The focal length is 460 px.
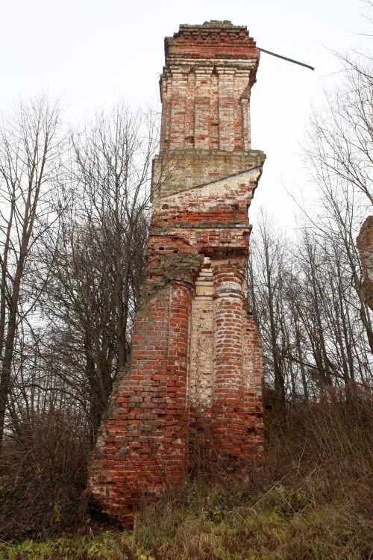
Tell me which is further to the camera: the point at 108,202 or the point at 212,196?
the point at 108,202

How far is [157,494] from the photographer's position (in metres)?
5.65

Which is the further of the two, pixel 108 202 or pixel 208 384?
pixel 108 202

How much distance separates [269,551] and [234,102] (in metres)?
7.88

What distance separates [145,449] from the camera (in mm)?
5918

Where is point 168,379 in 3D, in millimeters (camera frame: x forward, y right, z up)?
(6285, -249, -1357)

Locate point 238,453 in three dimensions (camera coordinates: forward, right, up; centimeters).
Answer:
(618, 70, -233)

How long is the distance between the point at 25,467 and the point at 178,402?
2451mm

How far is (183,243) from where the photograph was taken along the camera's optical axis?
754cm

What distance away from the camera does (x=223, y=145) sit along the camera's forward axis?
8641 mm

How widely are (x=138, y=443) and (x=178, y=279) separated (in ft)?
7.84

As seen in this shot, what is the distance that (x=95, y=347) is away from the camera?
1024 cm

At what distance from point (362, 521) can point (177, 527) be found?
1775 millimetres

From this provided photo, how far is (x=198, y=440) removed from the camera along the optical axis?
623cm

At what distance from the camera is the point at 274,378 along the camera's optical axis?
16.3 meters

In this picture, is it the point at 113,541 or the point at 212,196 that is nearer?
the point at 113,541

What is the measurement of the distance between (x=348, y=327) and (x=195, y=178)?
9.24 metres

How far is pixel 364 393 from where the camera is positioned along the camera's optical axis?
770 centimetres

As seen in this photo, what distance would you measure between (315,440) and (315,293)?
34.7 ft

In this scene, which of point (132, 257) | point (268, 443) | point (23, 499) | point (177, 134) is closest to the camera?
point (23, 499)

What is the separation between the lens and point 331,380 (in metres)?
13.8

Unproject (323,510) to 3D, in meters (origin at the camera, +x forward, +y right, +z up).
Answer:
(4.15, 1.23, -2.07)

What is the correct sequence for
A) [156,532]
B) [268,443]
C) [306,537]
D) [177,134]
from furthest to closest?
[177,134] → [268,443] → [156,532] → [306,537]
